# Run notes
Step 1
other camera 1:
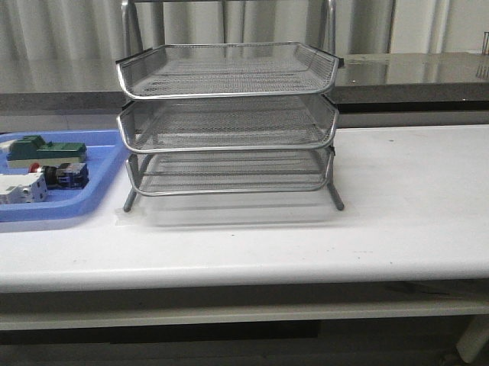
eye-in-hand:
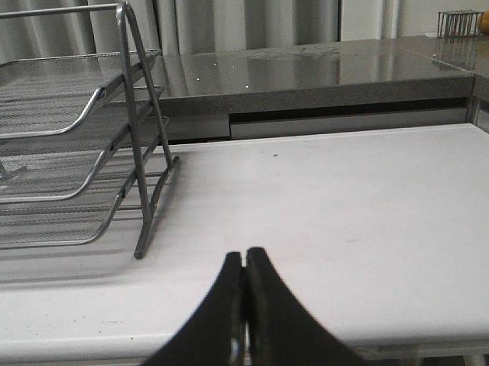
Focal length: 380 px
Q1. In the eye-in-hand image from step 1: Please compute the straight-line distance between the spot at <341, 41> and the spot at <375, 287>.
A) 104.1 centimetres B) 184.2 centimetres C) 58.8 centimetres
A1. A

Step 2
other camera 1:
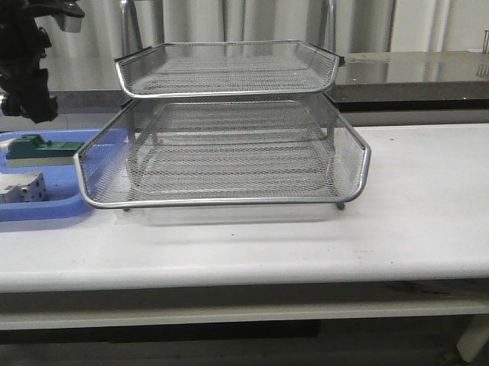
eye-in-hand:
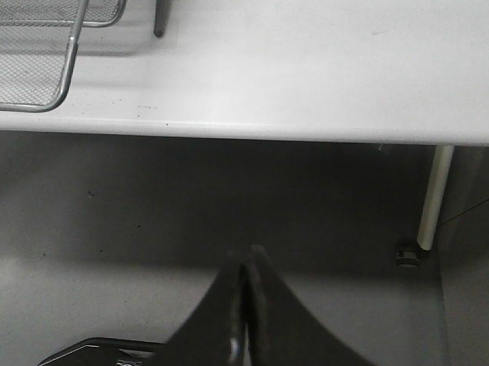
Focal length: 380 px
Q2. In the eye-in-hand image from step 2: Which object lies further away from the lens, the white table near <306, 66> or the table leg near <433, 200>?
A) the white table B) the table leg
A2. B

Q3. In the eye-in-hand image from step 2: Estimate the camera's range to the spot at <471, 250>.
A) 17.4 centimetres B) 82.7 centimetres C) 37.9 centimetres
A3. B

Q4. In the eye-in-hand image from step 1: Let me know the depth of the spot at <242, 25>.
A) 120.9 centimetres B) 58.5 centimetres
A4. A

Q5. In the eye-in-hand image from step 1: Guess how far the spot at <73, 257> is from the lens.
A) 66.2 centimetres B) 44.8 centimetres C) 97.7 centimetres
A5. B

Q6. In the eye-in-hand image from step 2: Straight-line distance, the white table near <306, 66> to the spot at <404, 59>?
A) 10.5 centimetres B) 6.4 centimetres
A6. A

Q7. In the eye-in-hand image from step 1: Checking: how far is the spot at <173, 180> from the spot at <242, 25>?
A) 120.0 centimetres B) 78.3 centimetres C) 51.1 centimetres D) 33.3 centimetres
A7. B

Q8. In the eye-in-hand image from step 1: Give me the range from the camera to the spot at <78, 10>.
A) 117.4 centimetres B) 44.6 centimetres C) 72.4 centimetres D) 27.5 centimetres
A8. B

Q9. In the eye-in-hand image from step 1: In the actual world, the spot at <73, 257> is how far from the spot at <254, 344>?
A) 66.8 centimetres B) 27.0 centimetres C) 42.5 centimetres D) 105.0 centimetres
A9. C

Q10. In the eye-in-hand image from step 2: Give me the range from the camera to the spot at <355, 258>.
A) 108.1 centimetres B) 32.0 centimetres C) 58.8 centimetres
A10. A

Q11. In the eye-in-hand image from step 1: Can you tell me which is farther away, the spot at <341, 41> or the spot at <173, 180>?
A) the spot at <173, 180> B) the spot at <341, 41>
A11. B

